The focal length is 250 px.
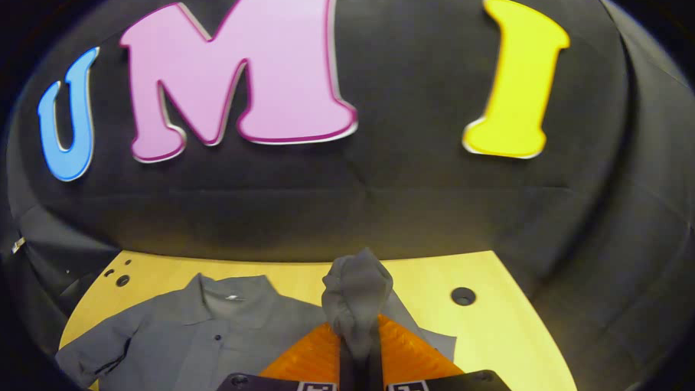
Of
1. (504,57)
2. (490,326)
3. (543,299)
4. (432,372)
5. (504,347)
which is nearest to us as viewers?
(432,372)

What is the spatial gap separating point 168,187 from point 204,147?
0.439ft

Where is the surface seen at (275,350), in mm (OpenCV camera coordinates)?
(-117, 275, 306)

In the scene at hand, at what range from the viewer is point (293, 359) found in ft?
0.273

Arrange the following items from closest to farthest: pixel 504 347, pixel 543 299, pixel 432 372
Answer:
pixel 432 372, pixel 504 347, pixel 543 299

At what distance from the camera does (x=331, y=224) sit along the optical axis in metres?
0.432

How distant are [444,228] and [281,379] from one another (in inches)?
17.35

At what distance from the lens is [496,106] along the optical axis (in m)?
0.273

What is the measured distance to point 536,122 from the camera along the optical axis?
0.923 feet

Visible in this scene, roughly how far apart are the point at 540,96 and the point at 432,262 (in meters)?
0.432

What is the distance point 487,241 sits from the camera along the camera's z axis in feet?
1.585

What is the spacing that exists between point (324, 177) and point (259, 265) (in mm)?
327

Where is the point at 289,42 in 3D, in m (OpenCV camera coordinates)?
(-0.068, -0.203, 0.229)

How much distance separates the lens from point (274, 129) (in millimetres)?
298

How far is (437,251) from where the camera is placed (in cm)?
50.4

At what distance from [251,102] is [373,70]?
154 mm

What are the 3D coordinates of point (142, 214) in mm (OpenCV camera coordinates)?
(-454, 38, 403)

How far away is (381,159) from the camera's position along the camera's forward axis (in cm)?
33.5

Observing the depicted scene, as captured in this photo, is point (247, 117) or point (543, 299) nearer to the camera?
point (247, 117)

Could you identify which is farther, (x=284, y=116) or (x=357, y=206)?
(x=357, y=206)

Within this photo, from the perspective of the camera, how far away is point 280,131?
299 millimetres

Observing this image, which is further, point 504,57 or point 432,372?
point 504,57

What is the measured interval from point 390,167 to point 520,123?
0.217 meters
